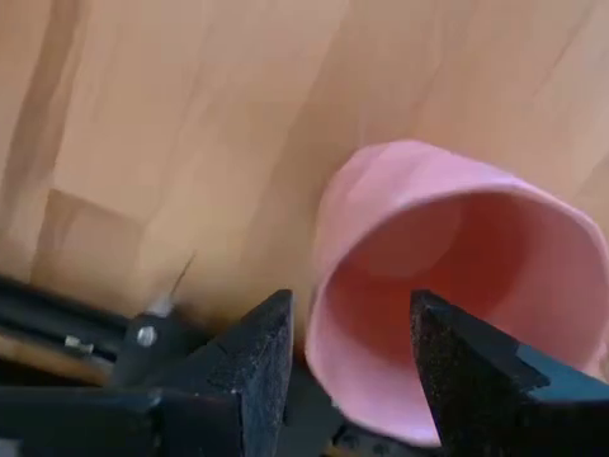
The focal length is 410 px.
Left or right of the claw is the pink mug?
I'd say right.

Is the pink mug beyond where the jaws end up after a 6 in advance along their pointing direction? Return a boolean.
false

